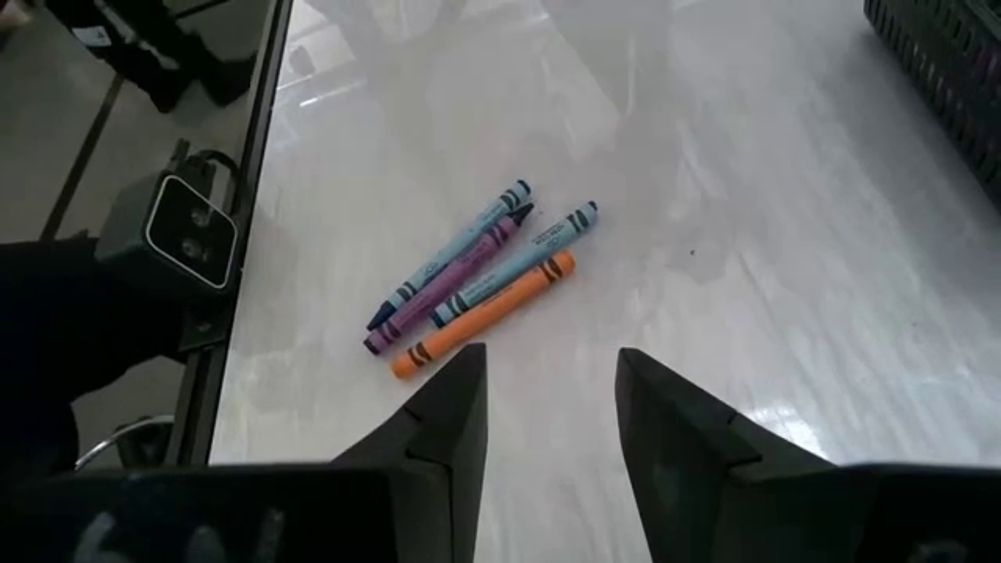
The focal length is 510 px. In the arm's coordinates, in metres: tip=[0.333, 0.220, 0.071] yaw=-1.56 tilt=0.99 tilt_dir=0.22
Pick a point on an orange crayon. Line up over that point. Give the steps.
Orange crayon: at (554, 268)
Where the gripper would land: (600, 456)
Error right in the image: about -0.010 m
Error up in the image: about 0.072 m
Image right, in the arm's axes = (cos(yaw), sin(yaw)) = (cos(-1.56), sin(-1.56)) = (0.011, -1.000)
Image up, in the arm's axes = (-sin(yaw), cos(yaw)) = (1.000, 0.011)
Move = error right * image right + error up * image up = -0.010 * (0.011, -1.000) + 0.072 * (1.000, 0.011) = (0.072, 0.011) m
Target = tip + move = (0.333, 0.220) + (0.072, 0.011) = (0.405, 0.231) m
Distance to move = sqrt(0.072^2 + 0.011^2) = 0.073 m
Lined up before the move (within 0.02 m)? 0.073 >= 0.02, so no
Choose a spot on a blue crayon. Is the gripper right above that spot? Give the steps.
Blue crayon: at (516, 196)
Where the gripper would land: (600, 456)
Error right in the image: about -0.024 m
Error up in the image: about 0.112 m
Image right, in the arm's axes = (cos(yaw), sin(yaw)) = (cos(-1.56), sin(-1.56)) = (0.011, -1.000)
Image up, in the arm's axes = (-sin(yaw), cos(yaw)) = (1.000, 0.011)
Move = error right * image right + error up * image up = -0.024 * (0.011, -1.000) + 0.112 * (1.000, 0.011) = (0.112, 0.025) m
Target = tip + move = (0.333, 0.220) + (0.112, 0.025) = (0.445, 0.245) m
Distance to move = sqrt(0.112^2 + 0.025^2) = 0.115 m
Lined up (within 0.02 m)? 0.115 >= 0.02, so no
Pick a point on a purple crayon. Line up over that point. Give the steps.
Purple crayon: at (477, 255)
Where the gripper would land: (600, 456)
Error right in the image: about -0.042 m
Error up in the image: about 0.084 m
Image right, in the arm's axes = (cos(yaw), sin(yaw)) = (cos(-1.56), sin(-1.56)) = (0.011, -1.000)
Image up, in the arm's axes = (-sin(yaw), cos(yaw)) = (1.000, 0.011)
Move = error right * image right + error up * image up = -0.042 * (0.011, -1.000) + 0.084 * (1.000, 0.011) = (0.084, 0.043) m
Target = tip + move = (0.333, 0.220) + (0.084, 0.043) = (0.417, 0.263) m
Distance to move = sqrt(0.084^2 + 0.043^2) = 0.094 m
Lined up before the move (within 0.02 m)? 0.094 >= 0.02, so no
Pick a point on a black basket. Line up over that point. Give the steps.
Black basket: at (940, 33)
Where the gripper would land: (600, 456)
Error right in the image: about 0.141 m
Error up in the image: about 0.134 m
Image right, in the arm's axes = (cos(yaw), sin(yaw)) = (cos(-1.56), sin(-1.56)) = (0.011, -1.000)
Image up, in the arm's axes = (-sin(yaw), cos(yaw)) = (1.000, 0.011)
Move = error right * image right + error up * image up = 0.141 * (0.011, -1.000) + 0.134 * (1.000, 0.011) = (0.136, -0.140) m
Target = tip + move = (0.333, 0.220) + (0.136, -0.140) = (0.469, 0.080) m
Distance to move = sqrt(0.136^2 + (-0.140)^2) = 0.195 m
Lined up before the move (within 0.02 m)? 0.195 >= 0.02, so no
